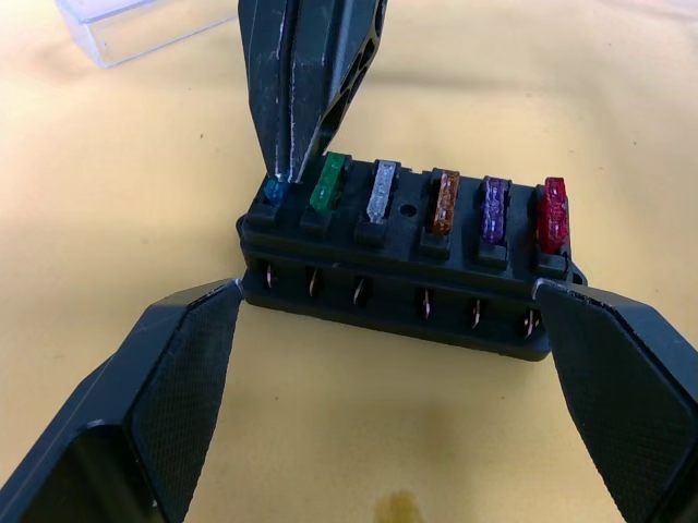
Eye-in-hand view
1. Would you say the small fuses seen at (445, 204) lies more than 2.4 inches from where the camera is? Write 1 for yes and 0 for no.
1
2. What's the as-the-crow-flies distance from the small fuses seen at (445, 204) to the point at (654, 500)?
3.0 inches
3. Find the distance between the point at (654, 500) and the camera.
2.5 inches
4. Which is the more faraway one, the point at (177, 182) or the point at (310, 97)?
The point at (177, 182)
5. Which is closer to the camera if you compare the point at (112, 363) and the point at (426, 140)?
The point at (112, 363)
6. Checking: how far is the point at (325, 192) from my camera right now?
4.7 inches
7. If you measured straight from the point at (177, 182) to the point at (112, 363) with a ruler, what would you get?
4.4 inches
